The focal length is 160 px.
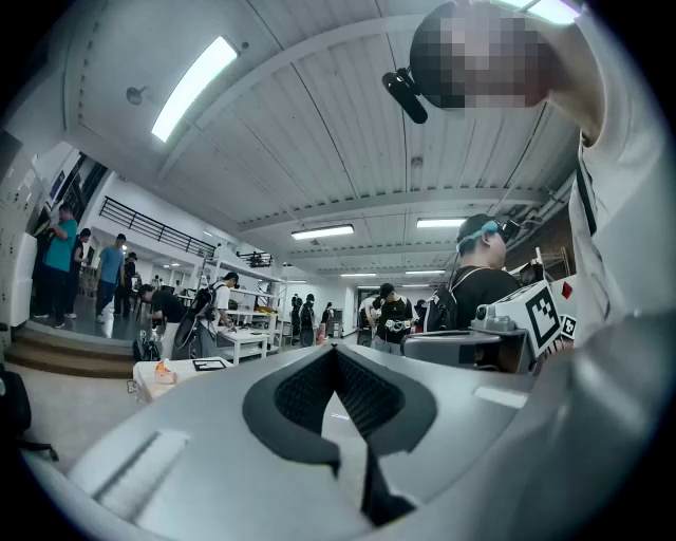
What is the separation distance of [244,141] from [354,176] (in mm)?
1399

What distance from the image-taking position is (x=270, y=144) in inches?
57.27

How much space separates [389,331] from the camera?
2002 millimetres

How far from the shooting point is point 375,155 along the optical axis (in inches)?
61.89

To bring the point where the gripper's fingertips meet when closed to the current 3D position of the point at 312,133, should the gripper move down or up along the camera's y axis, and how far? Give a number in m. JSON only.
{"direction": "up", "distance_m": 1.417}

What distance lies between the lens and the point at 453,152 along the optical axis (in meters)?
1.315

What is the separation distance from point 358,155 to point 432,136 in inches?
32.60

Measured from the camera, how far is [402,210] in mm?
2490

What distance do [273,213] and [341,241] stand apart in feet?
5.669

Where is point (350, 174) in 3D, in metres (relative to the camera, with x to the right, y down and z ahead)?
(0.218, -1.187, 1.889)

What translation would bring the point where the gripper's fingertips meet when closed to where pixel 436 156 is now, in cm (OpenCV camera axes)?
(117.9, -131.5, 131.9)

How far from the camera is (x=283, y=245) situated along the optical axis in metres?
4.283

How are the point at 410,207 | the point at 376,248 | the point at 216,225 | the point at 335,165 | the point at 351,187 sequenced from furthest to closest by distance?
1. the point at 376,248
2. the point at 216,225
3. the point at 410,207
4. the point at 351,187
5. the point at 335,165

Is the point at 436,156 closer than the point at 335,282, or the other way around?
the point at 436,156

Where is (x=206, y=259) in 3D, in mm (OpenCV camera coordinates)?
(-2358, -135, 2518)

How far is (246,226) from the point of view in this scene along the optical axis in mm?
3149

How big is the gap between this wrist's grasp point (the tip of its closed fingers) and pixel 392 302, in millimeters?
2295

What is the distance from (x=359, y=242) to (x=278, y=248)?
227.5 cm

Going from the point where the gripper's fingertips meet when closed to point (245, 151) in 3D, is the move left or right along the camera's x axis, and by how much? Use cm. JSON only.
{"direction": "left", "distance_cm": 105.1}

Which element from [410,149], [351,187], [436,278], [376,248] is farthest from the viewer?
[436,278]

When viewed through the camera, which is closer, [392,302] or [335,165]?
[335,165]

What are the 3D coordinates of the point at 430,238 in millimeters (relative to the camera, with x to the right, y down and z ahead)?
(2221, -651, 3296)

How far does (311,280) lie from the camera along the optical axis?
5052 millimetres

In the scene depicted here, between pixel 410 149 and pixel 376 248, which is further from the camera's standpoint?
pixel 376 248

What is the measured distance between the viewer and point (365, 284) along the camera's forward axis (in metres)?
5.121

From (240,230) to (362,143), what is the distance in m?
2.988

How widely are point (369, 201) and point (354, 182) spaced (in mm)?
370
